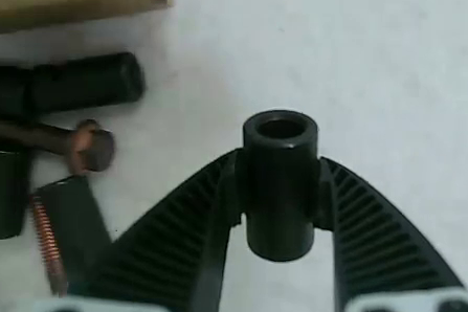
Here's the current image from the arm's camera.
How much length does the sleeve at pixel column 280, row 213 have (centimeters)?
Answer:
4.1 cm
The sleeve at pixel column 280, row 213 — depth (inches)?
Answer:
4.8 in
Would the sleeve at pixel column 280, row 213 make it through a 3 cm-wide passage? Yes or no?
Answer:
yes
